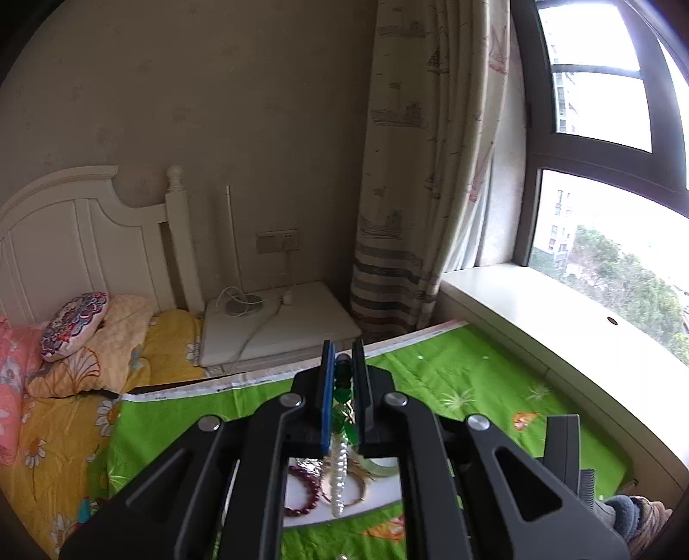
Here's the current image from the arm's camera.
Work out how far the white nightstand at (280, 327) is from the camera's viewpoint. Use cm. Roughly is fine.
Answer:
about 86 cm
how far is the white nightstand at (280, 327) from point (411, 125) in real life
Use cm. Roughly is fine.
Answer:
about 79 cm
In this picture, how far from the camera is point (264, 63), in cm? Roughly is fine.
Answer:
about 72 cm
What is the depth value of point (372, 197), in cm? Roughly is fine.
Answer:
about 83 cm
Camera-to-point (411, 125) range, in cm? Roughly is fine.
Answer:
about 72 cm
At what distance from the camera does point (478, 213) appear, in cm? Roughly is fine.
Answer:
about 71 cm
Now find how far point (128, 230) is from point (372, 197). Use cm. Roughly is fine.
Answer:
about 91 cm
